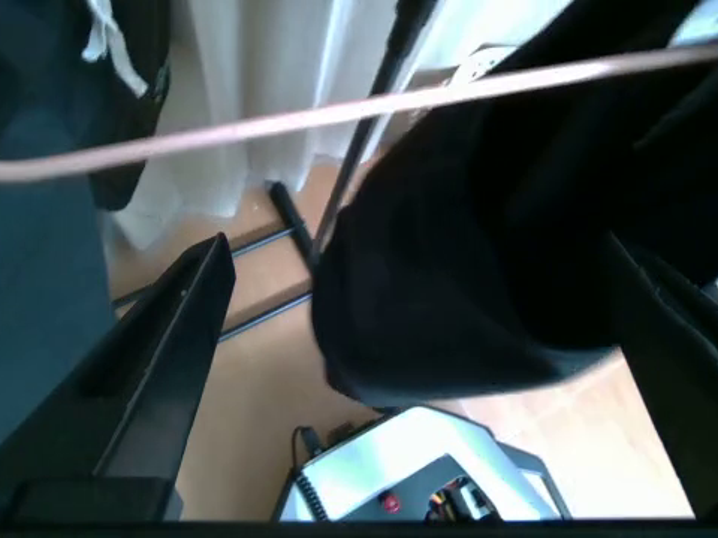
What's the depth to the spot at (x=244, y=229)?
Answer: 119.8 centimeters
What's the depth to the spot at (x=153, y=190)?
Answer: 97.0 centimeters
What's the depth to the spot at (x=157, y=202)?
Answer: 102.1 centimeters
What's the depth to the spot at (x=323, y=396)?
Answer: 111.7 centimeters
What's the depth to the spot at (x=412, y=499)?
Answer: 87.0 centimeters
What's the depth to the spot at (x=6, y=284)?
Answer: 31.5 centimeters
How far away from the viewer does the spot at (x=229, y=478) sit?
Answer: 101.2 centimeters
